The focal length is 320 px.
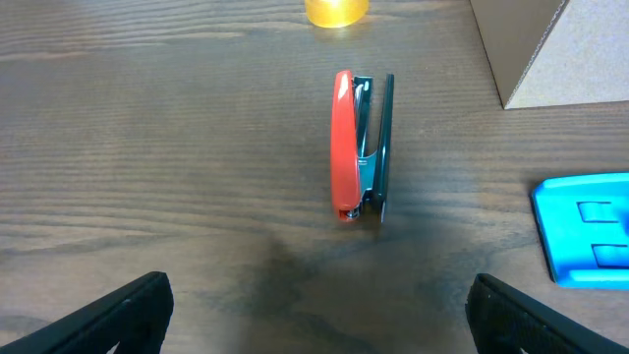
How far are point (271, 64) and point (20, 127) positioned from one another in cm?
21.7

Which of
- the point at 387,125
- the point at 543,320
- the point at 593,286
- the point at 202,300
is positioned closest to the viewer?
the point at 543,320

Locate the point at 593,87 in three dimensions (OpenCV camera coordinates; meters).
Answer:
(0.163, -0.053, 0.187)

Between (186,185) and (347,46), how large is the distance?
16.0 centimetres

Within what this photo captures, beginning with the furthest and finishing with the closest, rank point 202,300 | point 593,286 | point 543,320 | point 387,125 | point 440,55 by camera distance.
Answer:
point 440,55
point 387,125
point 202,300
point 593,286
point 543,320

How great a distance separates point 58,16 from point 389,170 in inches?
15.31

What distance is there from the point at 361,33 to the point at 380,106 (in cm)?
7.7

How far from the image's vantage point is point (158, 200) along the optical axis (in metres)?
0.210

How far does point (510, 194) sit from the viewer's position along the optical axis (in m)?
0.178

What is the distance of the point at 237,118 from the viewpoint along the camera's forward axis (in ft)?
0.763

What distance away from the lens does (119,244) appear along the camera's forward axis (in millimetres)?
199

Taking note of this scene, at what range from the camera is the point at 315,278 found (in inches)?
6.77

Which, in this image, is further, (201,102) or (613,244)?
(201,102)

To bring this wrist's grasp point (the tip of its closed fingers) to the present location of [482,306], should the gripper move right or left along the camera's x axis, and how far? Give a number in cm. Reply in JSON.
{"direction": "right", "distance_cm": 4.6}

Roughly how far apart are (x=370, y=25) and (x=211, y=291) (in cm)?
22.9

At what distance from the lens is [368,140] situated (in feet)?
0.678

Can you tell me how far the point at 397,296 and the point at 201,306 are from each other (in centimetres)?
10.5

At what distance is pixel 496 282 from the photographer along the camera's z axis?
85 mm

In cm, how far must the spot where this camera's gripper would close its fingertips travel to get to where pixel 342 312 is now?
7.7

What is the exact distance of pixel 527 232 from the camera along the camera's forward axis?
0.167 metres

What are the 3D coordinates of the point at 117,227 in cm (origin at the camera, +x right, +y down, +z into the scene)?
(-12.9, 3.2, 20.5)

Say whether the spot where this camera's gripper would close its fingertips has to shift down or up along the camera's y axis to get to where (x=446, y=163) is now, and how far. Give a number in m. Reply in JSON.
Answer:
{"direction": "up", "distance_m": 0.042}

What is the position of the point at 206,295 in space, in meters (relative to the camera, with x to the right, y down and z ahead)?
(-0.061, 0.065, 0.176)

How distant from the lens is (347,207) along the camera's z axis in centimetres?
16.7

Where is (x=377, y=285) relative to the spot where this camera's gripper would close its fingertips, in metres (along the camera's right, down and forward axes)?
(0.033, 0.023, 0.071)

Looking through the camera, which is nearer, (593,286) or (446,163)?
(593,286)

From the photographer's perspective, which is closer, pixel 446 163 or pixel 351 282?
pixel 351 282
